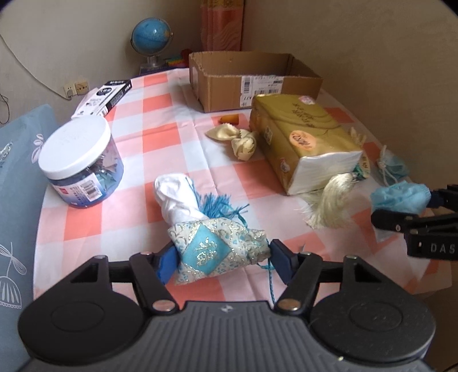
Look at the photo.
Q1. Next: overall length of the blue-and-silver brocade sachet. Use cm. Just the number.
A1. 5.9

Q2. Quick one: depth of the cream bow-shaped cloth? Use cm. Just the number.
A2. 26.5

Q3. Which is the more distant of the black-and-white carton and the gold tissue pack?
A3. black-and-white carton

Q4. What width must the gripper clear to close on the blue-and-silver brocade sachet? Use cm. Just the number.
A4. 3.8

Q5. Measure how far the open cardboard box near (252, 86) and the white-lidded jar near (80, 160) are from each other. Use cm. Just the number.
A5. 27.0

